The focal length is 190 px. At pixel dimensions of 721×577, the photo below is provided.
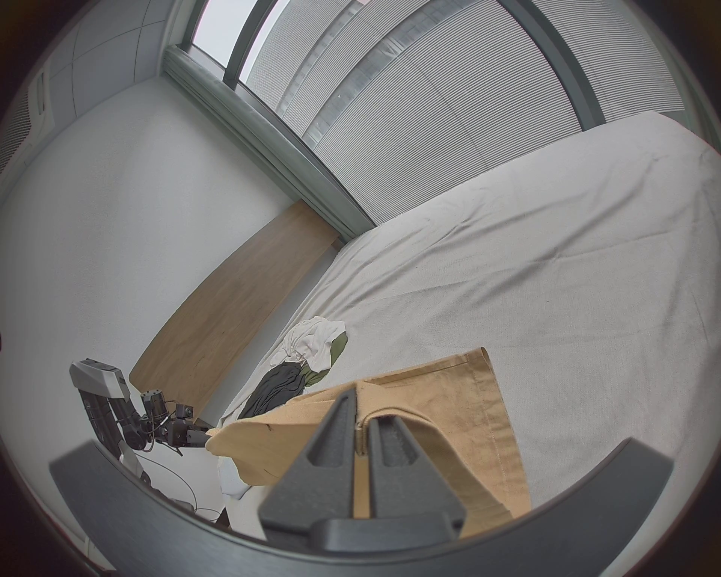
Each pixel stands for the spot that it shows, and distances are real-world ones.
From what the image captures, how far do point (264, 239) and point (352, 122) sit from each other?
85.2 centimetres

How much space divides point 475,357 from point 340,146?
1.284 metres

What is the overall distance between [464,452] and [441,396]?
82 millimetres

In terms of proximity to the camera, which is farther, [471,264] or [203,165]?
[203,165]

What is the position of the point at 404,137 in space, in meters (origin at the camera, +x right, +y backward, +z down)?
(0.232, -0.846, -0.793)

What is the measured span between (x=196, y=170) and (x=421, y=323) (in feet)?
4.976

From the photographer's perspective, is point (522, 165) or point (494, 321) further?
point (522, 165)

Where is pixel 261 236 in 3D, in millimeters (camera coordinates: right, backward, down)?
(-591, -1077, -320)

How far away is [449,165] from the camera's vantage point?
84.4 cm

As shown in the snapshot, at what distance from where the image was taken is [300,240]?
1227 mm

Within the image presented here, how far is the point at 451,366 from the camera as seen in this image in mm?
251

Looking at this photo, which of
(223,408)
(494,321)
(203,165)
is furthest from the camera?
(203,165)

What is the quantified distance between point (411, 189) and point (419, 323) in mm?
947

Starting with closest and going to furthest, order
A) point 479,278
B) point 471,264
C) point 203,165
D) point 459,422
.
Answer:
point 459,422
point 479,278
point 471,264
point 203,165

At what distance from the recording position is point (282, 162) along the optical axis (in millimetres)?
1061

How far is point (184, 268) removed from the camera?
2.681ft

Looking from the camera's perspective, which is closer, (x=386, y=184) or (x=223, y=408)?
(x=223, y=408)

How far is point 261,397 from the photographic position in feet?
1.665

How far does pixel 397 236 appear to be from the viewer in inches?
32.26

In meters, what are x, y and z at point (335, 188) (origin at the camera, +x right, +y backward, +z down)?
(-0.156, -1.146, -0.641)

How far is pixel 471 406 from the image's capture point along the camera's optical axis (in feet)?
0.643

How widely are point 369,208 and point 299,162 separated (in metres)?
0.542

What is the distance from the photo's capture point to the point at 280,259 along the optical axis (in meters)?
1.117
